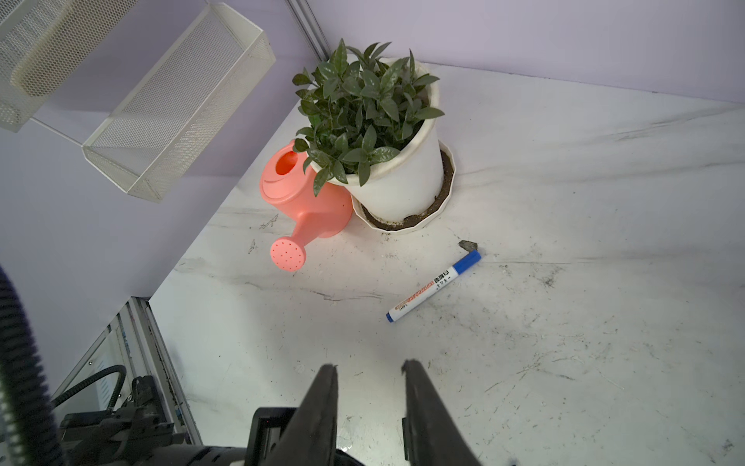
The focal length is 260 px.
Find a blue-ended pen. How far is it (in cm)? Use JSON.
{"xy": [446, 277], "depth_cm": 32.1}
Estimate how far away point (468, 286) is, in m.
0.319
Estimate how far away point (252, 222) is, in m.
0.534
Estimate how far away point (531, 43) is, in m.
0.364
